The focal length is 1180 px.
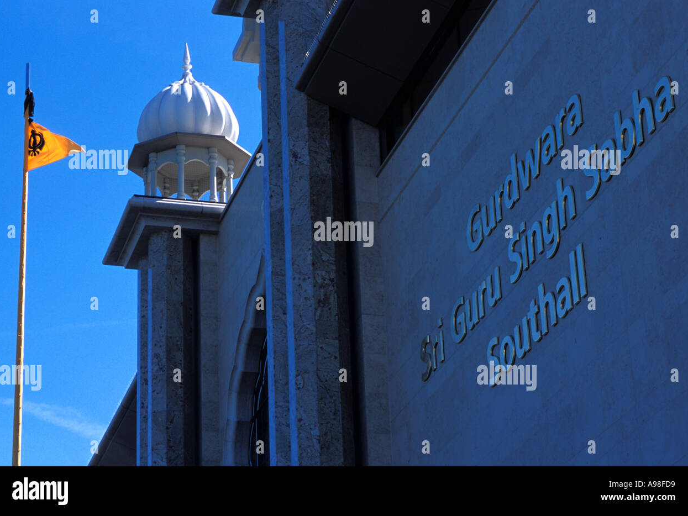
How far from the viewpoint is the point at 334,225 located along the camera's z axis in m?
18.1

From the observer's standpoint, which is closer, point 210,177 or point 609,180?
point 609,180

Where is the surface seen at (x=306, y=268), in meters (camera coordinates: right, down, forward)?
(-0.57, 0.15, 17.78)

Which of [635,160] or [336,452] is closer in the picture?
[635,160]

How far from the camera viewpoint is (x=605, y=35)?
11.8 metres

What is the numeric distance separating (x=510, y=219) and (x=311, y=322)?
15.1 feet

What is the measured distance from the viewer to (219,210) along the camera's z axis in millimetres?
27265

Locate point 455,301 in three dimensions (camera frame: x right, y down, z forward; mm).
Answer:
(1417, 558, 15016)

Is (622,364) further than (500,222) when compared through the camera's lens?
No

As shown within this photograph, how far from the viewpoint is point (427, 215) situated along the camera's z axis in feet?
53.1

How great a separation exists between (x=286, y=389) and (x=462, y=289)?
449 cm

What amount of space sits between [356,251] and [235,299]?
26.0 feet

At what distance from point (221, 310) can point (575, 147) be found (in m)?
15.3

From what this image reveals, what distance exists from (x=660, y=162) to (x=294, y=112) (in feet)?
29.6

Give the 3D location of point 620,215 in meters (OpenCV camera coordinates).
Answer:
(2.62, -0.41, 11.21)

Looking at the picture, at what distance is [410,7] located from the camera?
658 inches

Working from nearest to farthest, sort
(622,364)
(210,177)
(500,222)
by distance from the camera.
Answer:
1. (622,364)
2. (500,222)
3. (210,177)

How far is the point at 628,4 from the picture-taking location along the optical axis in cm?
1143

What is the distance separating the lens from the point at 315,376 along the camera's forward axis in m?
17.2

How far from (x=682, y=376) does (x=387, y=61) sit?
9.02 metres

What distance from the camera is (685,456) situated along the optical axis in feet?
32.0

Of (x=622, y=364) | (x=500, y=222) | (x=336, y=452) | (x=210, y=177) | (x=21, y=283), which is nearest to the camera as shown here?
(x=622, y=364)

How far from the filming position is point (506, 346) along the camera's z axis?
1351 centimetres
